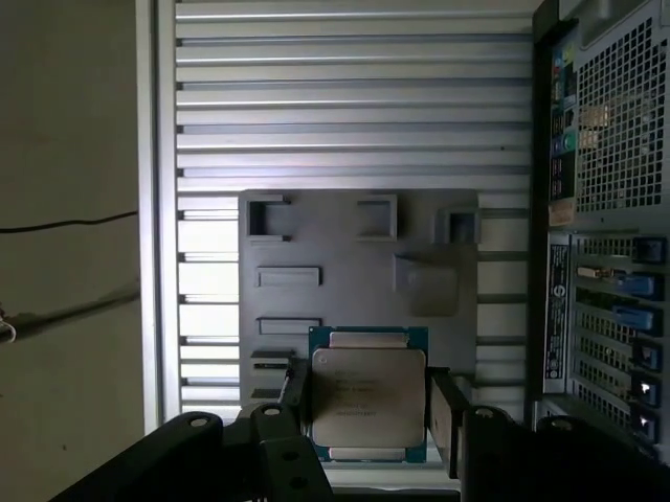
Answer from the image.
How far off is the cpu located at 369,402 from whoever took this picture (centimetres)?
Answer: 15.6
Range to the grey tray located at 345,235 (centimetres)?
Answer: 37.6
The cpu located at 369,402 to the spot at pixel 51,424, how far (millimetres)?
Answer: 1512
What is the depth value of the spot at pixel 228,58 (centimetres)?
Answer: 37.9
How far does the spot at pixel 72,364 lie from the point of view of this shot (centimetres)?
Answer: 126.0
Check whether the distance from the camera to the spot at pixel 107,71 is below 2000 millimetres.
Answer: Yes
